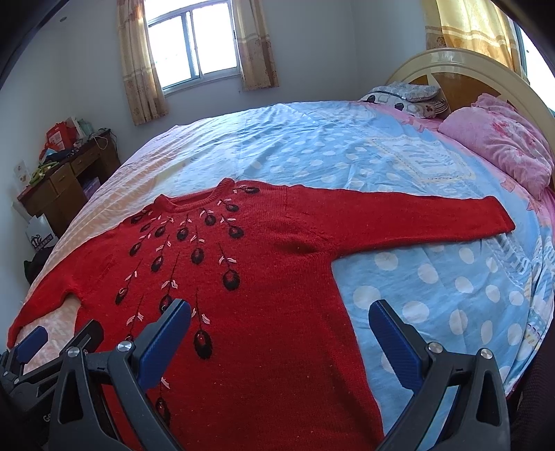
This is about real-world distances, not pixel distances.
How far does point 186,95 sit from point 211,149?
1.672 meters

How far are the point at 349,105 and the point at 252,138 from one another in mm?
797

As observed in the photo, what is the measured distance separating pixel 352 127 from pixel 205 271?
2.257 feet

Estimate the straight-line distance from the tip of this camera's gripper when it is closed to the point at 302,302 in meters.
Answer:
0.079

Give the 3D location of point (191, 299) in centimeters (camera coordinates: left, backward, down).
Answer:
(9.7, -21.5, 6.6)

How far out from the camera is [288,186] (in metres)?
0.384

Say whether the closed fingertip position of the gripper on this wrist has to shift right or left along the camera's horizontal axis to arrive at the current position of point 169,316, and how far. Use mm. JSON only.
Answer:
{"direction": "left", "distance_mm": 54}

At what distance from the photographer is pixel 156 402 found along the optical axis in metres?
0.132

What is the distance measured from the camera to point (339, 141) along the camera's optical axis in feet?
1.749

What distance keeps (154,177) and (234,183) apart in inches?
10.31

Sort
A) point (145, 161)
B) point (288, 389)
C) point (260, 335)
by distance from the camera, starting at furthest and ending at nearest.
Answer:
point (145, 161) → point (260, 335) → point (288, 389)

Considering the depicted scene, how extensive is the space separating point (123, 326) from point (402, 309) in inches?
12.37

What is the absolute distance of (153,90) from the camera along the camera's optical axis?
4.630 feet

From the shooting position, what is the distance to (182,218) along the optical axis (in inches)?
13.28

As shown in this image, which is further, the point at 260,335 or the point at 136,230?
the point at 136,230

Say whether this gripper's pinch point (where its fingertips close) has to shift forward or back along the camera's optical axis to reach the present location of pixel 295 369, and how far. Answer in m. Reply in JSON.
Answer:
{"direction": "forward", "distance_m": 0.026}

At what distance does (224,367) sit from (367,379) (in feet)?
0.412

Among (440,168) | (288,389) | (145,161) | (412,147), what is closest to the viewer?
(288,389)

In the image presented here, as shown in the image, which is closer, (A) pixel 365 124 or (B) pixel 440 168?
(B) pixel 440 168

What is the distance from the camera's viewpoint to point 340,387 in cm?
13.8

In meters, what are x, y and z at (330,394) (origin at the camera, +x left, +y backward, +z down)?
(-0.041, -0.135, 0.125)

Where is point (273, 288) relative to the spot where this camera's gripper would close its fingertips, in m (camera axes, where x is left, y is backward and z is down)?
(0.008, -0.088, 0.014)

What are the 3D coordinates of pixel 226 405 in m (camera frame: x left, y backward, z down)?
(0.045, -0.135, 0.140)

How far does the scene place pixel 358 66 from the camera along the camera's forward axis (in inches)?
62.38

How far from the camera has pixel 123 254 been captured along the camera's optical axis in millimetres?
286

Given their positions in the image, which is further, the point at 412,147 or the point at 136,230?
the point at 412,147

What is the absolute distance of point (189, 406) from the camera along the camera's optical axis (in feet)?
0.440
